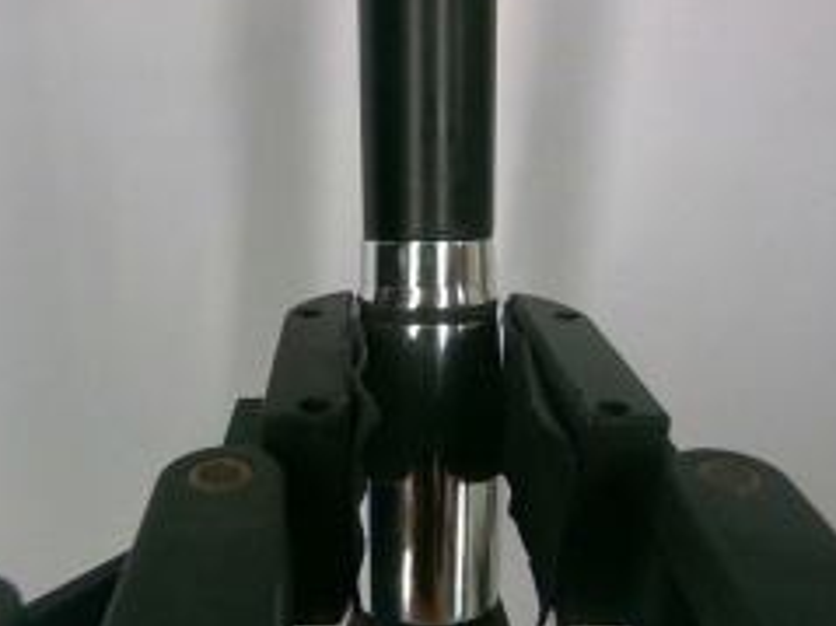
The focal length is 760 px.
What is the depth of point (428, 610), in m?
0.093
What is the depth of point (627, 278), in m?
0.171
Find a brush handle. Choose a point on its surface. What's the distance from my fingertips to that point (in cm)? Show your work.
Where the fingertips would meet: pixel (445, 401), depth ≈ 11.2 cm
Brush handle: pixel (424, 5), depth ≈ 7.9 cm
Ahead = object depth - fingertip depth = 7.9 - 11.2 = -3.3 cm
Right of the fingertips ≈ -0.5 cm
Down from the fingertips ≈ -4.2 cm
Total distance = √(ahead² + right² + down²) = √((-3.3)² + (-0.5)² + (-4.2)²) = 5.4 cm
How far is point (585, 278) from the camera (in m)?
0.171
